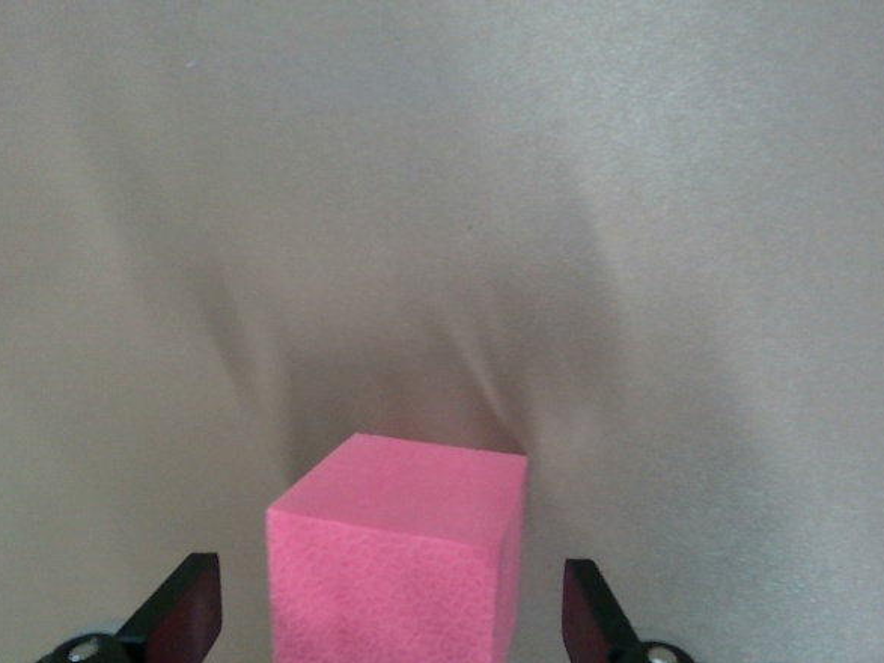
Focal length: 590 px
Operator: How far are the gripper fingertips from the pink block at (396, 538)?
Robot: 3.0 cm.
